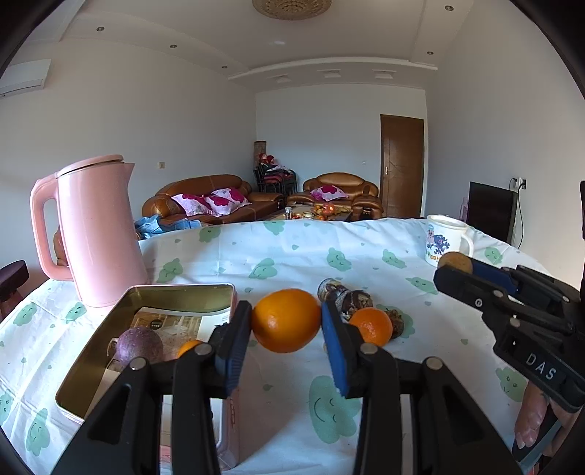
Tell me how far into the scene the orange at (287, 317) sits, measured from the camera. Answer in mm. 105 millimeters
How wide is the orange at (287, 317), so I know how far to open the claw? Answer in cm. 3.6 centimeters
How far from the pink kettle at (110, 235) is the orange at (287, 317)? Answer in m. 0.295 meters
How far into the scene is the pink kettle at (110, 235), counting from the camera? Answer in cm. 24.8 centimeters
